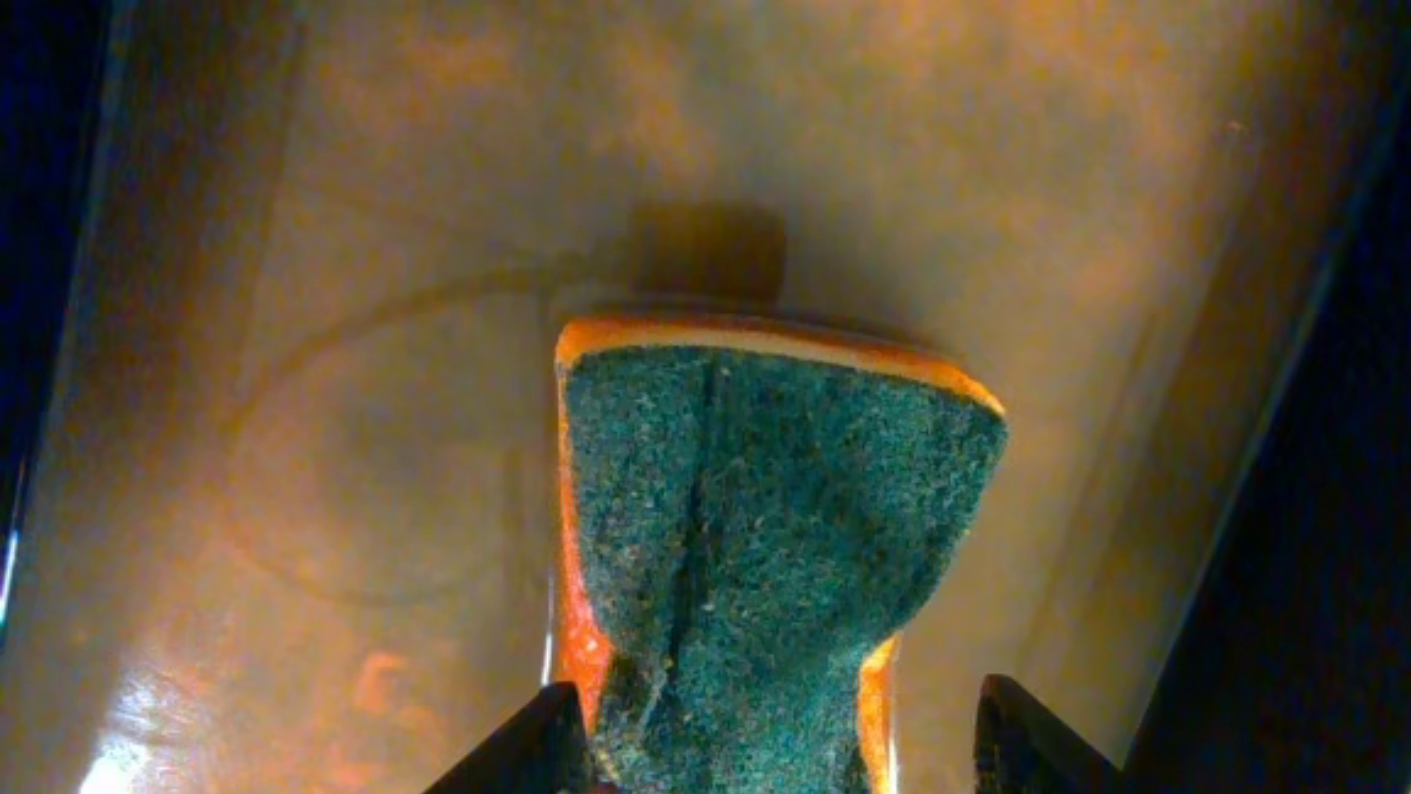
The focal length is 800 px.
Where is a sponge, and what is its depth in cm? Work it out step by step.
Location: (780, 452)
Edge pixels: (567, 597), (927, 597)
Size in the image = 927 - 567 = 360 px
True size ≈ 4.3 cm
Depth = focal length × true size / size in the image = 800 × 4.3 / 360 = 9.6 cm
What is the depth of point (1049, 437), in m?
0.12
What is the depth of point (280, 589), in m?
0.11
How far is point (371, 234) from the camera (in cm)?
10.7
